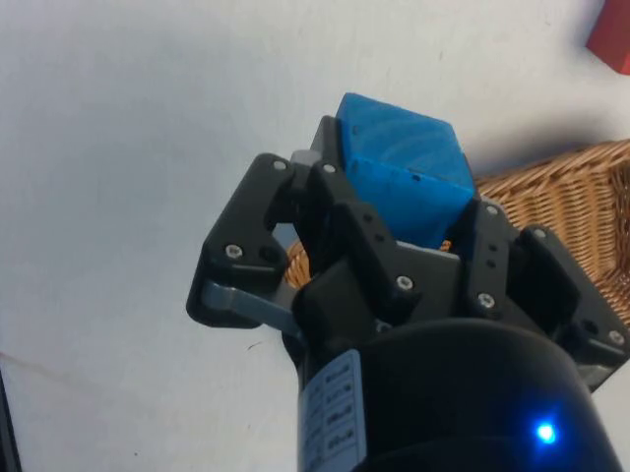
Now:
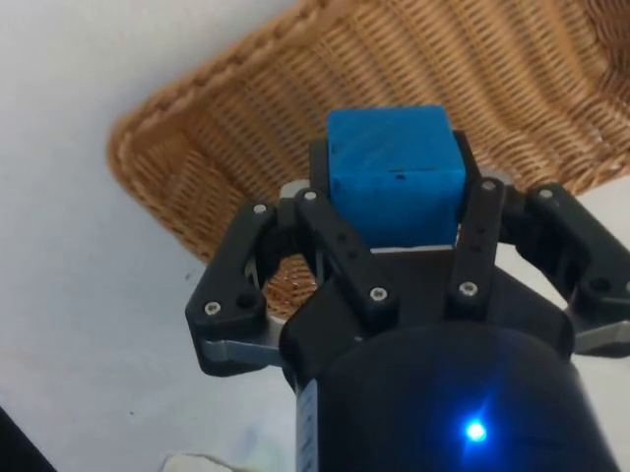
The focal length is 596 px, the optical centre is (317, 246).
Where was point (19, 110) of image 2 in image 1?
[190, 200]
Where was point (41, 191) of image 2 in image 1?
[170, 261]
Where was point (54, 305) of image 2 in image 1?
[123, 350]
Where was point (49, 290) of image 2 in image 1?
[126, 338]
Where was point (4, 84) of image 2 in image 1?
[190, 180]
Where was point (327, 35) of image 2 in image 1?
hidden
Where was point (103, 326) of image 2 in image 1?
[155, 375]
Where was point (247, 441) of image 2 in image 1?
out of view
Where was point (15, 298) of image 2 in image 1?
[90, 339]
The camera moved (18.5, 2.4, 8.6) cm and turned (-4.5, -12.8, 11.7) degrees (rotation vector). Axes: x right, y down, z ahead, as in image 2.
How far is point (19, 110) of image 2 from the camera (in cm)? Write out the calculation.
Match in image 1: (190, 200)
Lens distortion: small
Corrected for the turn = (190, 200) rotated by (4.5, 12.8, -11.7) degrees = (312, 167)
Shift in x = 312 - 19 = 293 px
Pixels from centre = 312 - 317 = -5 px
Depth = (focal length * move right - pixels from centre * move ahead) / shift = (596 * 18.5 - (-5) * 8.6) / 293 = (11026 - (-43)) / 293 = 11069 / 293 = 37.8 cm
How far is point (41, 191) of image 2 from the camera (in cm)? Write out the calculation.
Match in image 1: (170, 261)
Lens distortion: small
Corrected for the turn = (170, 261) rotated by (4.5, 12.8, -11.7) degrees = (306, 230)
Shift in x = 306 - 41 = 265 px
Pixels from centre = 306 - 317 = -11 px
Depth = (focal length * move right - pixels from centre * move ahead) / shift = (596 * 18.5 - (-11) * 8.6) / 265 = (11026 - (-94.6)) / 265 = 11120.6 / 265 = 42.0 cm
